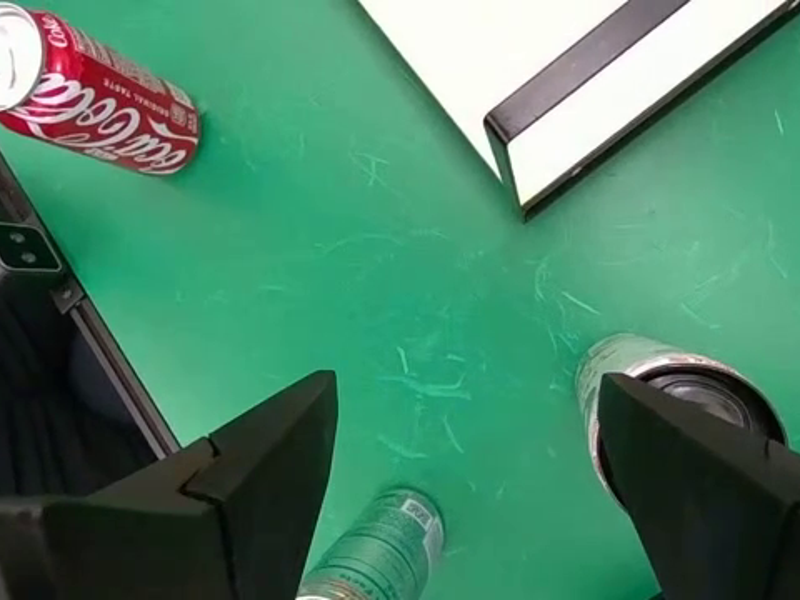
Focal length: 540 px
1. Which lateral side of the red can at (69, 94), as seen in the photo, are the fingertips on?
right
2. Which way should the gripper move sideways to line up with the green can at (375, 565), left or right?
left
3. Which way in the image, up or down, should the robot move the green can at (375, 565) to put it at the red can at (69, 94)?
up
